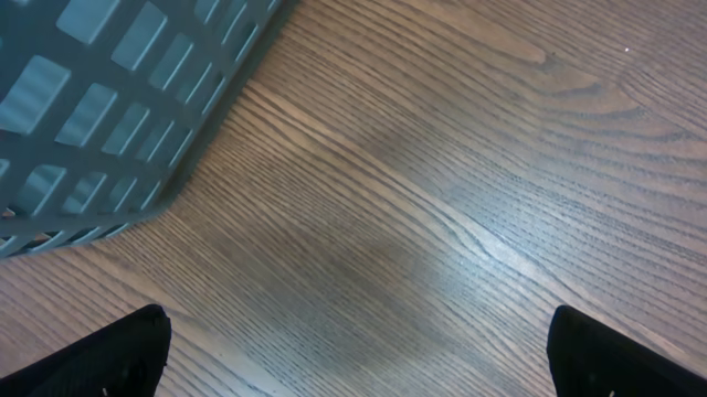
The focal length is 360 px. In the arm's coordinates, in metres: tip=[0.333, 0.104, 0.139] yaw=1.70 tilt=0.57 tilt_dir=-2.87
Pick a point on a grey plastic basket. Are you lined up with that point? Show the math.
Grey plastic basket: at (126, 71)
Spot straight below the gripper: (372, 273)
Offset right in the image ≈ -0.092 m
Offset up in the image ≈ 0.088 m
Image right, in the arm's axes = (cos(yaw), sin(yaw)) = (cos(1.70), sin(1.70)) = (-0.129, 0.992)
Image up, in the arm's axes = (-sin(yaw), cos(yaw)) = (-0.992, -0.129)
Move = offset right × image right + offset up × image up = -0.092 × (-0.129, 0.992) + 0.088 × (-0.992, -0.129) = (-0.075, -0.103) m
Target = tip + move = (0.333, 0.104) + (-0.075, -0.103) = (0.258, 0.001) m
Length of the move = √((-0.075)² + (-0.103)²) = 0.127 m
Lined up (within 0.02 m)? 0.127 ≥ 0.02, so no
